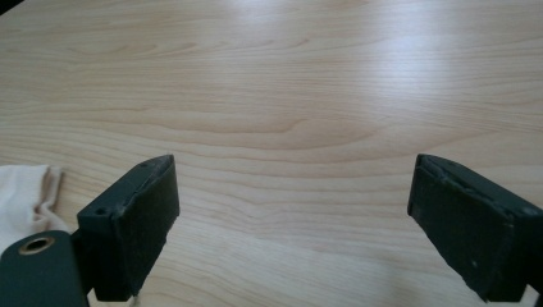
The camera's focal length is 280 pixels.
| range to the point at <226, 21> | 30.4 cm. |
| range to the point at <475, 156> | 14.7 cm. |
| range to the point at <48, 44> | 37.0 cm. |
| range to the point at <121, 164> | 19.9 cm. |
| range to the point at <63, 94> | 28.0 cm. |
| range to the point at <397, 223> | 13.4 cm. |
